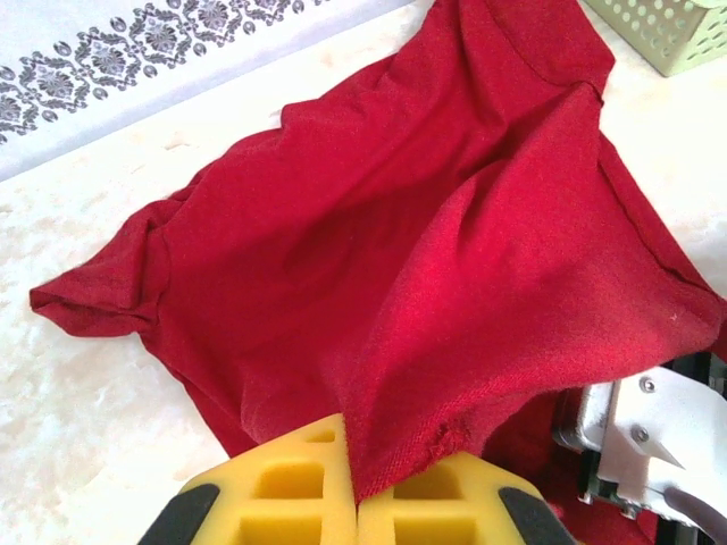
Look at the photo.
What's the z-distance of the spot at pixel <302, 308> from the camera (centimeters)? Approximately 38.2 centimeters
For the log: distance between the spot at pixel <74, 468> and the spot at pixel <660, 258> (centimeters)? Approximately 49.0 centimeters
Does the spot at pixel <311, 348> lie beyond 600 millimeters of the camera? No
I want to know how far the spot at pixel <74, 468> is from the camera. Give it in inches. Approximately 14.1 inches
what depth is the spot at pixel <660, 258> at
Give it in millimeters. Approximately 334 millimeters
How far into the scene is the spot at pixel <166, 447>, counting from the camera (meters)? Approximately 0.354 meters
